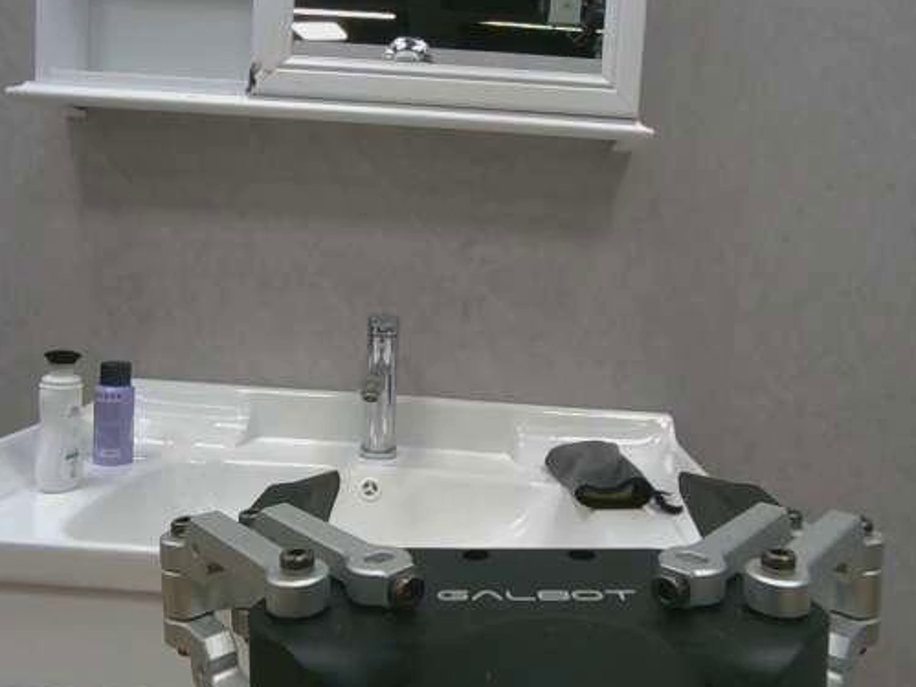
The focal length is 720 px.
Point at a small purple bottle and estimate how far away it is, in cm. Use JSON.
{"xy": [114, 414], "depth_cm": 80.4}
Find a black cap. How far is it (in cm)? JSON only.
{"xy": [63, 357], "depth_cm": 71.5}
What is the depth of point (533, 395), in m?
0.977
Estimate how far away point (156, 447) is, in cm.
88.9
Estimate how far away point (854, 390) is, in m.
0.968
